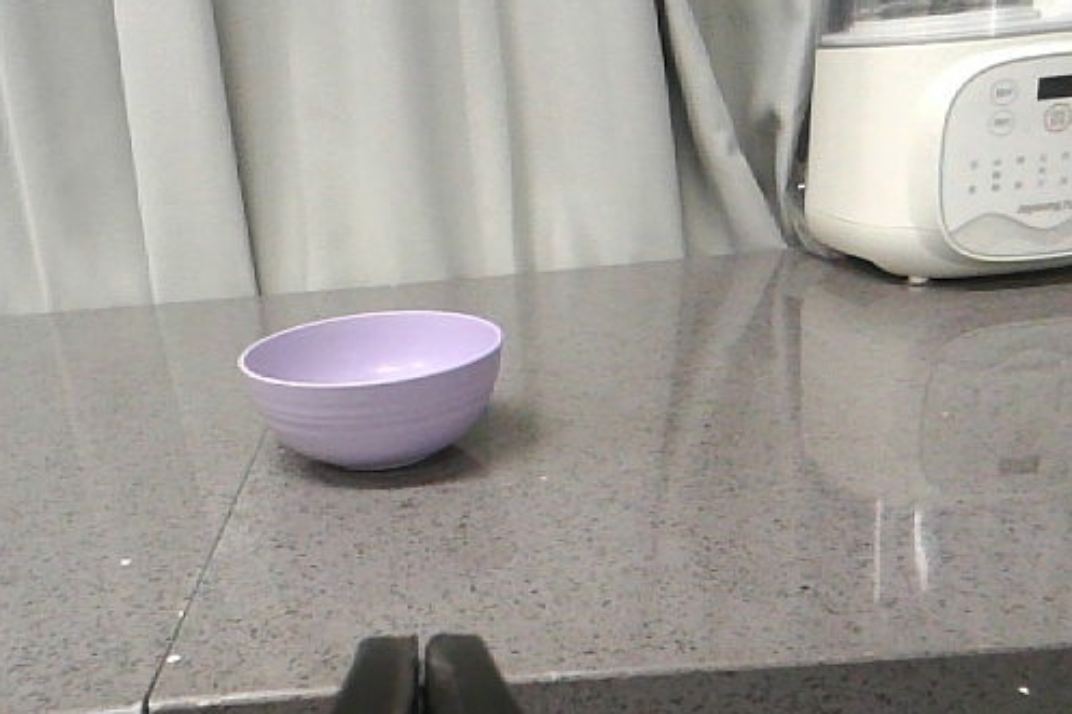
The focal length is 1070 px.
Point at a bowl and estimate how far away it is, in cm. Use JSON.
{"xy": [374, 389], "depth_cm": 47.9}
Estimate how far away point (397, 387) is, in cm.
48.1
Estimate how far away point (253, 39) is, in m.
0.91
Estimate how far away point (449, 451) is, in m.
0.55
